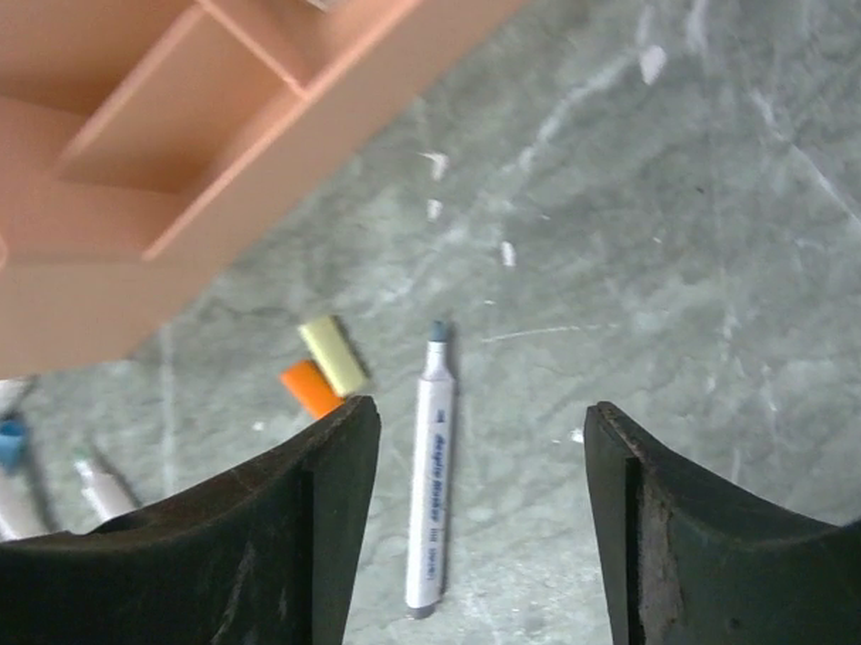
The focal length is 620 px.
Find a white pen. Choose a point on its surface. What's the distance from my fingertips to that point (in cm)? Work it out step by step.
Where the fingertips would meet: at (481, 415), depth ≈ 14.9 cm
White pen: at (437, 383), depth ≈ 22.2 cm
Ahead = object depth − fingertip depth = 22.2 − 14.9 = 7.3 cm
Right of the fingertips ≈ -1.9 cm
Down from the fingertips ≈ -0.2 cm
Total distance = √(ahead² + right² + down²) = √(7.3² + (-1.9)² + (-0.2)²) = 7.5 cm
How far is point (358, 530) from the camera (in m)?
0.130
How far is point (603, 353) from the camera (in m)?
0.207
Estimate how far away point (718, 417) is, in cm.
19.7
